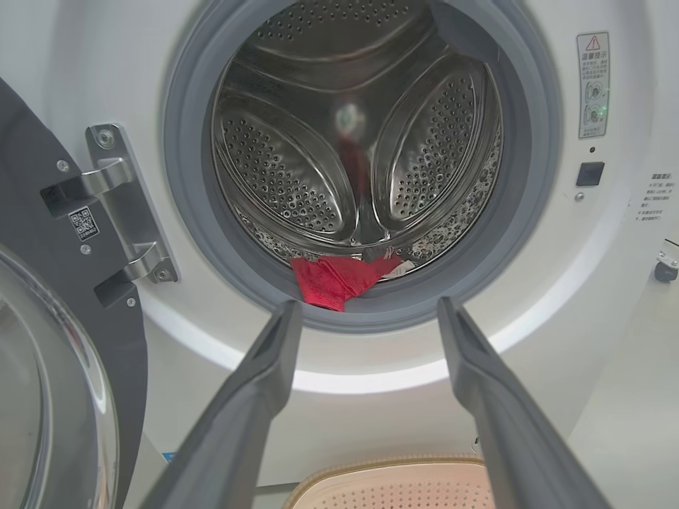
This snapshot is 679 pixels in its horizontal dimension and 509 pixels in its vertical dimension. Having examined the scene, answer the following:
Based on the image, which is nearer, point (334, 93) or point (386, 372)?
point (386, 372)

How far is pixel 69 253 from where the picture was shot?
0.719 feet

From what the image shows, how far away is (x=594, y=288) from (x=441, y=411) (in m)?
0.22

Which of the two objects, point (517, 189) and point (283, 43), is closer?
point (517, 189)

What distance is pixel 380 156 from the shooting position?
0.59 m

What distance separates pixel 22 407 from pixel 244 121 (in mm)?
462

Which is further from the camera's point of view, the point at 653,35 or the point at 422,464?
the point at 422,464

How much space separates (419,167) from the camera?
0.60 m

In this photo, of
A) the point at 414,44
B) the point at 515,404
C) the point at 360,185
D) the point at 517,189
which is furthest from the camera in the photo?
the point at 360,185

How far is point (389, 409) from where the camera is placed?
400 mm

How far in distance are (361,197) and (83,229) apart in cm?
46.0

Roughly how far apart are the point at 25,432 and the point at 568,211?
417 mm

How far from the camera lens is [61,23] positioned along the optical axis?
21.0 centimetres

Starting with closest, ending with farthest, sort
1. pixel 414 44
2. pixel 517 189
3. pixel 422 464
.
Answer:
pixel 517 189 < pixel 422 464 < pixel 414 44

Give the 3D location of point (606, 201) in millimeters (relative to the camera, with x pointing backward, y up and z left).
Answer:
(-289, 47, -238)

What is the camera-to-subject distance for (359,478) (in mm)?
387

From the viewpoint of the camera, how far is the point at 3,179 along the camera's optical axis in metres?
0.18

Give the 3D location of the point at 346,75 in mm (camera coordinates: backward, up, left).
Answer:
(-504, 263, -9)

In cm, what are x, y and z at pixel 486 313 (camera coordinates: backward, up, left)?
(-35.7, -6.4, -15.4)

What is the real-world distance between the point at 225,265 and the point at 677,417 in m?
0.77

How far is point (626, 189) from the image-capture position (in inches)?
10.76

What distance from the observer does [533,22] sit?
22.1cm

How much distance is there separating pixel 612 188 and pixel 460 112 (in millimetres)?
309
